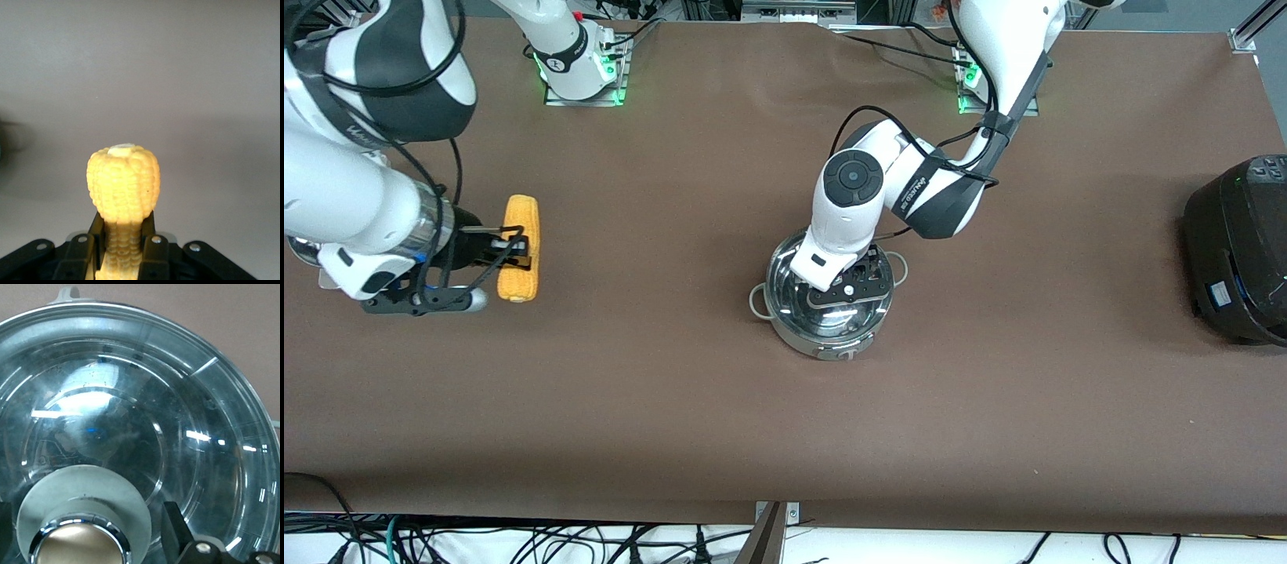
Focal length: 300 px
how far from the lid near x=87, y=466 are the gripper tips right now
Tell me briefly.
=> Something like 30 mm.
